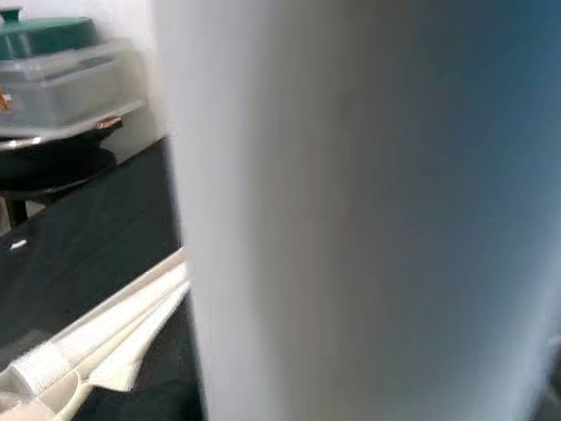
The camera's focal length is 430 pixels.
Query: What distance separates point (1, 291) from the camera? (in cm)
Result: 52 centimetres
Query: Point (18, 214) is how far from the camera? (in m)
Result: 0.76 metres
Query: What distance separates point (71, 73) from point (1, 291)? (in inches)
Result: 13 inches
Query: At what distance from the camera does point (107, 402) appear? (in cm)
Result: 7 centimetres
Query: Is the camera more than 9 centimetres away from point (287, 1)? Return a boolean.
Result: False
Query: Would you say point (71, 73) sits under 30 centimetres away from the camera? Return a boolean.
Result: False
